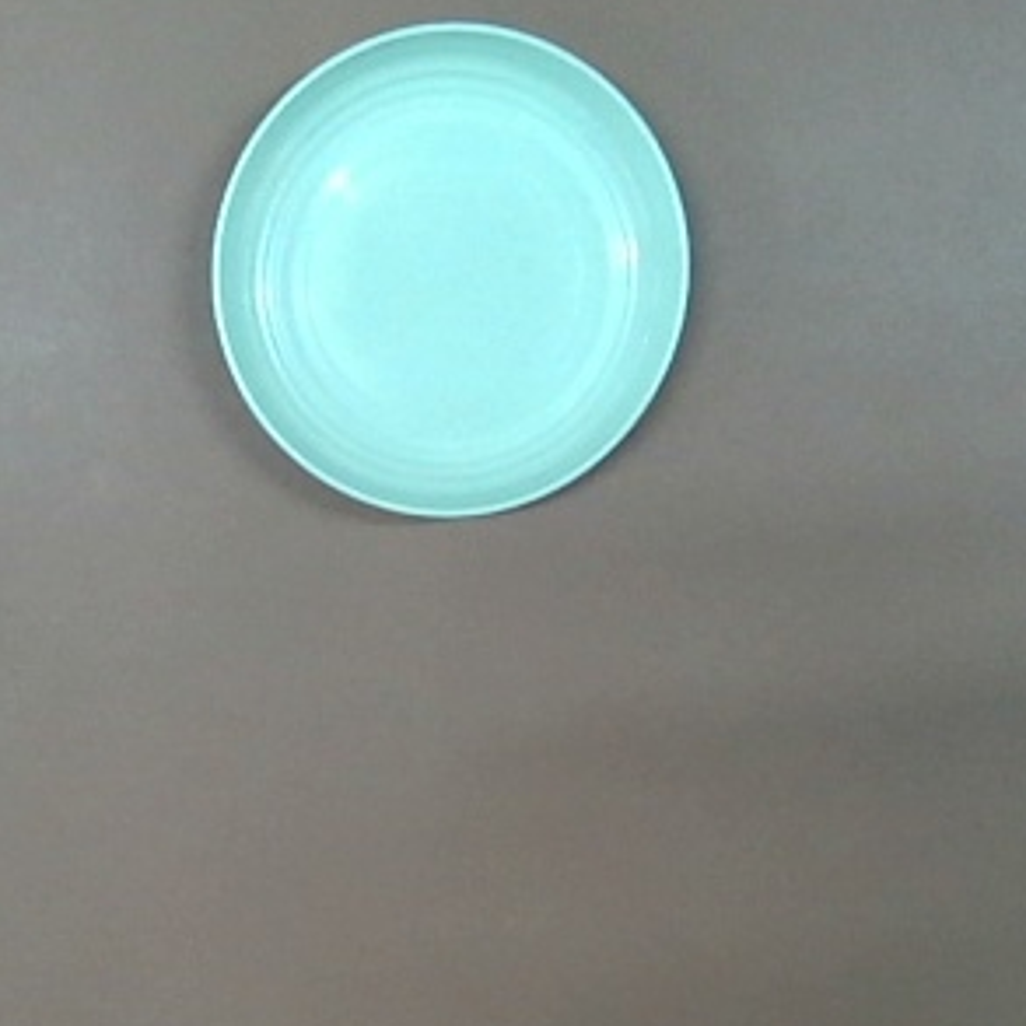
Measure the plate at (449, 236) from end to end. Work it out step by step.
Physical size: about 19.8 cm
Endpoints: (453, 26), (453, 516)
Size in pixels = 516 - 26 = 490 px
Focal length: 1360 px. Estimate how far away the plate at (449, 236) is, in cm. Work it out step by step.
Distance from the camera = focal length * physical size / size in pixels = 1360 * 19.8 / 490 = 55.0 cm
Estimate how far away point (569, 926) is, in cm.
64.6
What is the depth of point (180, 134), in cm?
57.8
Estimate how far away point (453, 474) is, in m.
0.592
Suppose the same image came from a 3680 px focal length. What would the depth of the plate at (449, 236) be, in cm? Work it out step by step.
Distance from the camera = focal length * physical size / size in pixels = 3680 * 19.8 / 490 = 148.7 cm
